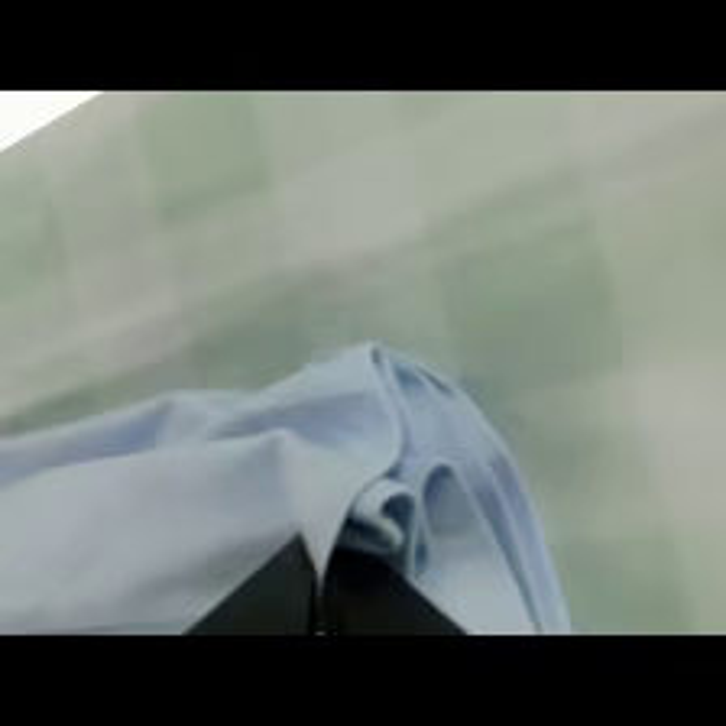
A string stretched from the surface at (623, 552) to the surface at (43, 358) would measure 18.9cm.
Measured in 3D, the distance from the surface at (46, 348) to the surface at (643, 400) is 18.5cm.
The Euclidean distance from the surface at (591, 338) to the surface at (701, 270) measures 2.7cm.
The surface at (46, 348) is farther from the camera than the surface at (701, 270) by 8.6cm.
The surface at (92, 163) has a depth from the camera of 24.0cm.
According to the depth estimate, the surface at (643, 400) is 17.1cm from the camera.
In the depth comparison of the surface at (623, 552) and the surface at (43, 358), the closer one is the surface at (623, 552).
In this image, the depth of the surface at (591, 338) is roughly 17.6cm.
